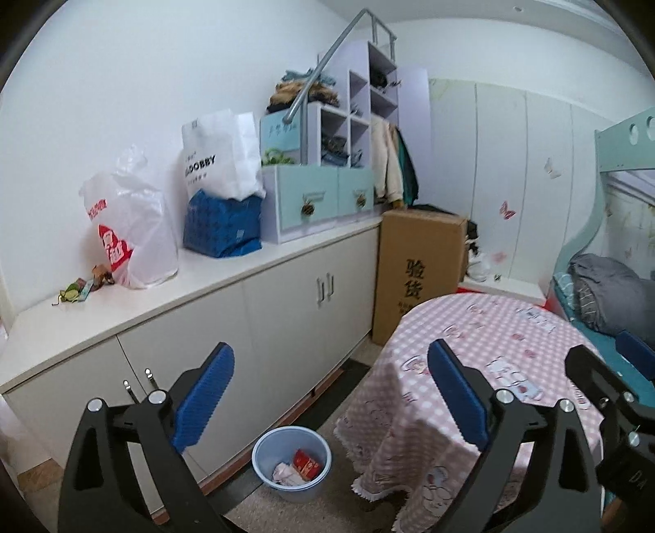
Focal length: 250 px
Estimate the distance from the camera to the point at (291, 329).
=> Relative to the camera, the point at (291, 329) sits at a depth of 36 in.
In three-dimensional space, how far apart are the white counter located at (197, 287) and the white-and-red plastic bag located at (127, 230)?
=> The white counter located at (197, 287) and the white-and-red plastic bag located at (127, 230) sit about 11 in from each other.
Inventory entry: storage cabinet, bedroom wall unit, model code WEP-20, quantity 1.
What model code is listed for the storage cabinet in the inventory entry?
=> The storage cabinet's model code is listed as WEP-20.
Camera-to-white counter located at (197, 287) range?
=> Seen from the camera, the white counter located at (197, 287) lies at a depth of 22 in.
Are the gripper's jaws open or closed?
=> They are open.
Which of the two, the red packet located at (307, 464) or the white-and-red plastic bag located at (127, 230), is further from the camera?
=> Of the red packet located at (307, 464) and the white-and-red plastic bag located at (127, 230), the more distant from the viewpoint is the red packet.
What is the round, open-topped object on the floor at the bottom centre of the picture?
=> A small waste bin.
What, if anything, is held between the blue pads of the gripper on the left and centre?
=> The gripper is not holding anything.
